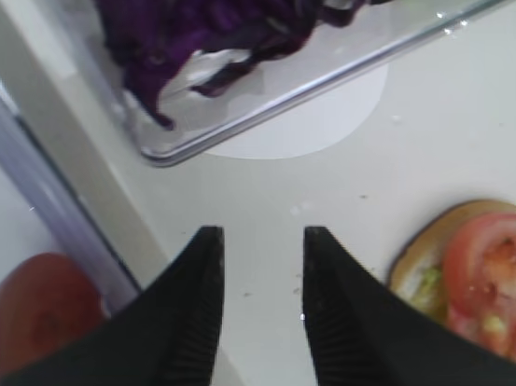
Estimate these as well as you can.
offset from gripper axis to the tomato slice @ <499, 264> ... Right by 0.106 meters and down by 0.051 meters.
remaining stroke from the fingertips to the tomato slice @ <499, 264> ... 0.070 meters.
